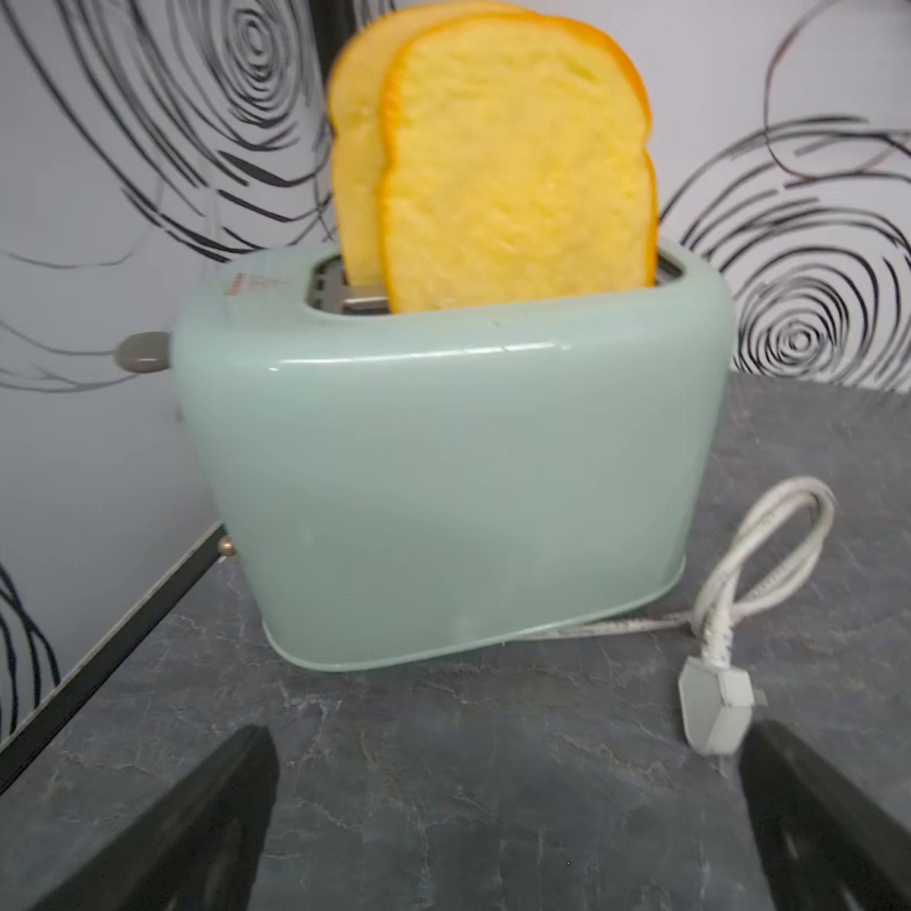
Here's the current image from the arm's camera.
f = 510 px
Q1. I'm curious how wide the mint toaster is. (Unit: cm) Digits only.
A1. 19.2

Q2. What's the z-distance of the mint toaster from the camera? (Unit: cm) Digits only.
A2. 18.1

